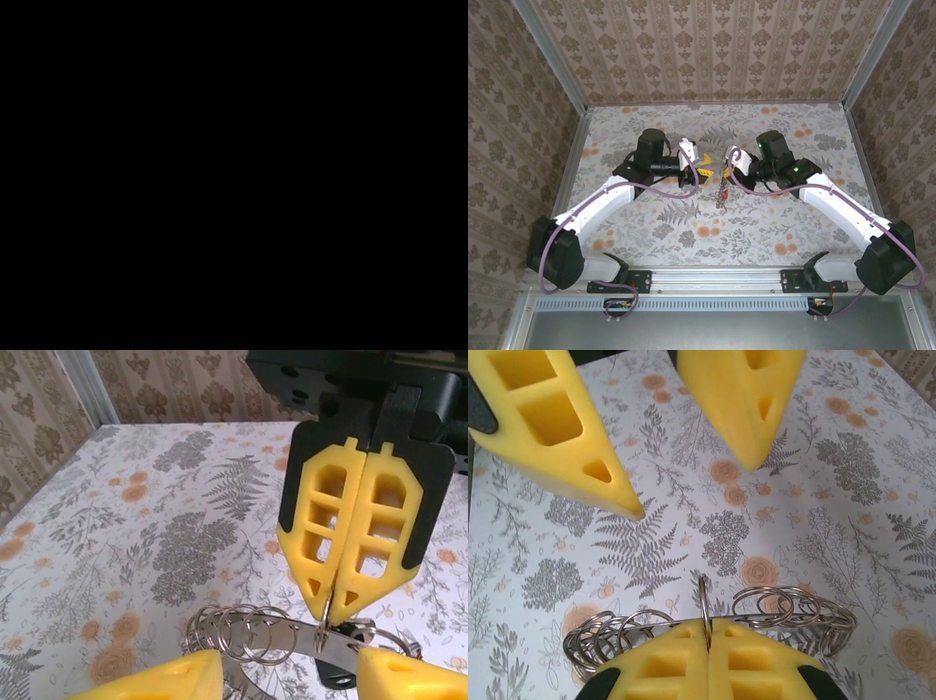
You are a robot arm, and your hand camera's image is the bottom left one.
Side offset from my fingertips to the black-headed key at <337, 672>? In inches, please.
Right by 0.7 in

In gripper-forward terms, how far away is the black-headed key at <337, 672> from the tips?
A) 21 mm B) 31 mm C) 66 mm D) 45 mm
B

